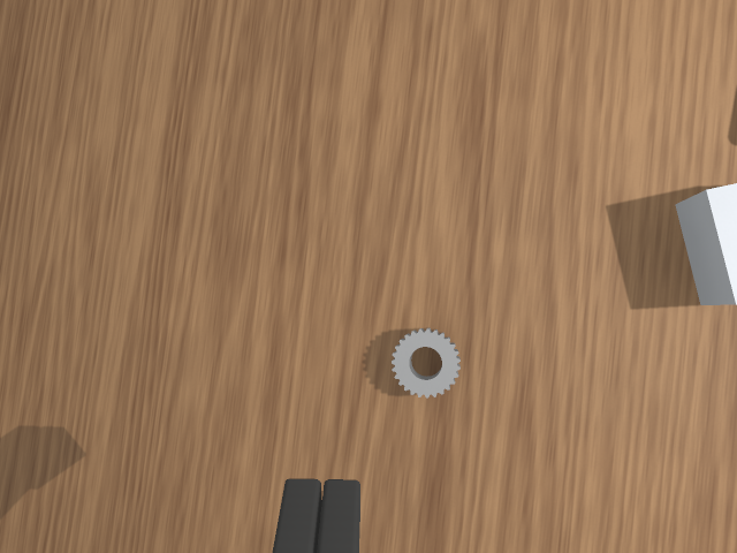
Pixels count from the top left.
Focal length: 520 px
1. How far is the surface at (x=296, y=151) from the gear at pixel (x=422, y=380)? In millimetres, please.
108mm
2. Work out how far the surface at (x=689, y=493) is from the camera's viewpoint. In millimetres, please.
188mm
3. Depth of the surface at (x=567, y=416) from the viewer? In millimetres, please.
196mm
